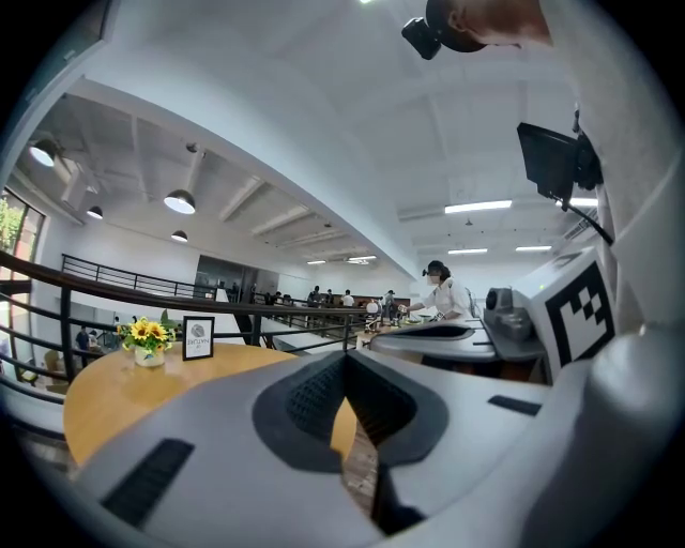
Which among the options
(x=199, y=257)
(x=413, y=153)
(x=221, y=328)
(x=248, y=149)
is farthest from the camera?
(x=199, y=257)

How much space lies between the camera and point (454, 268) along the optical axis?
5.087 meters

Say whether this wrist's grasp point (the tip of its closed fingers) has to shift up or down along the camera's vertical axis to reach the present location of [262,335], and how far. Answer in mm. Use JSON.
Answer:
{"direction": "down", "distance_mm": 433}

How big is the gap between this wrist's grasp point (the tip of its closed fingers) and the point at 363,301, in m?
5.938

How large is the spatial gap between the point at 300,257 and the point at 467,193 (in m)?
5.872

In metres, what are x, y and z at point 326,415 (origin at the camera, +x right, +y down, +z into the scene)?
(-0.009, 0.085, 0.077)

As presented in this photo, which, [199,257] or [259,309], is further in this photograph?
[199,257]

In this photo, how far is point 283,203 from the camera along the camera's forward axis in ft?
12.820

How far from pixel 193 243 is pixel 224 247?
3.467 ft

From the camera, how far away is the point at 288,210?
4199mm

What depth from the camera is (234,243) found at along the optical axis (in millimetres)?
5149

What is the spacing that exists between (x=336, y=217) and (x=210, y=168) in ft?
10.476

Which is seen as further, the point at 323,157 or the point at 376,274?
the point at 376,274

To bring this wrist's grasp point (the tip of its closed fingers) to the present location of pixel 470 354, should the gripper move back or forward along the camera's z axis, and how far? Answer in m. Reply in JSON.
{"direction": "back", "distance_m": 0.023}

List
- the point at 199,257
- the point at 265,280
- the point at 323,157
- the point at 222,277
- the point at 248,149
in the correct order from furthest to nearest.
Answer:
the point at 265,280, the point at 222,277, the point at 199,257, the point at 323,157, the point at 248,149

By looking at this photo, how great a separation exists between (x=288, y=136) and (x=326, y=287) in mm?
5263

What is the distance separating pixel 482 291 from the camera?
4.493 m

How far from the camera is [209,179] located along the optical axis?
279.2cm

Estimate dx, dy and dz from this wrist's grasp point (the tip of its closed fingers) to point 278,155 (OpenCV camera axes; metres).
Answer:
(-0.568, -1.086, 1.063)

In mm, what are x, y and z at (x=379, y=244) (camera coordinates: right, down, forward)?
(648, -520, 2809)

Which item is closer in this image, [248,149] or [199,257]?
[248,149]

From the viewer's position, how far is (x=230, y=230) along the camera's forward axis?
5012 millimetres

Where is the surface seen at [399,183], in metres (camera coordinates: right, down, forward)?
(1.160, -1.849, 2.957)

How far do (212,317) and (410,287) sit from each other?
19.623ft

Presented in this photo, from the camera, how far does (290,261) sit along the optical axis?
6.417 meters

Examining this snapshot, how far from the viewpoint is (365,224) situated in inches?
95.00

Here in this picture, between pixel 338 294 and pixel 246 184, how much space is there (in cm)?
458.5
